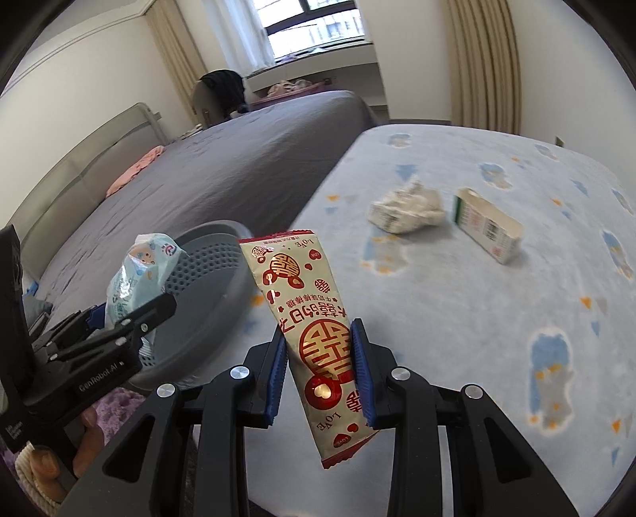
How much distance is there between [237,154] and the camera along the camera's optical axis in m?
0.56

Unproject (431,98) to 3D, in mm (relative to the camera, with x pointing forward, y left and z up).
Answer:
(1367, -844, 1319)

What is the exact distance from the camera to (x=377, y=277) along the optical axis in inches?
8.86

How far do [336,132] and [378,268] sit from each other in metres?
0.77

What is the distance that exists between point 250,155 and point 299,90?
176.1 centimetres

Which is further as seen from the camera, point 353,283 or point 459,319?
point 353,283

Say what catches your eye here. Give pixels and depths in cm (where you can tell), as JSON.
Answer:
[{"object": "patterned blue blanket", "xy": [477, 318], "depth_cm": 16.9}, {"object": "small carton", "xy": [487, 225], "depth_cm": 19.0}, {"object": "crumpled paper wad", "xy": [406, 209], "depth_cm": 23.0}, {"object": "wipes packet", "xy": [139, 275], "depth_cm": 15.1}, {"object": "bin", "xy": [223, 294]}]

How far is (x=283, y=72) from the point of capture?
180.3cm

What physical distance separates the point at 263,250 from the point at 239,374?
70 millimetres

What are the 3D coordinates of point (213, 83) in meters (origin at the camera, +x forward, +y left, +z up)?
(1.377, 0.849, 1.496)

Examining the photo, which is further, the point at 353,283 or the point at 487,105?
the point at 487,105

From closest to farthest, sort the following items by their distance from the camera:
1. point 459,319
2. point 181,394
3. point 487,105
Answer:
point 181,394, point 459,319, point 487,105

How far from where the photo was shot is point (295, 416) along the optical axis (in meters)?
0.16

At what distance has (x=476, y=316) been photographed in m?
0.17

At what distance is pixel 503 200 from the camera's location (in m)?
0.25

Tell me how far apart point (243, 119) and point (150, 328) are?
1325 millimetres

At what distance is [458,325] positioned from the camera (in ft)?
0.56

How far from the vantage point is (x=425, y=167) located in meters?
0.33
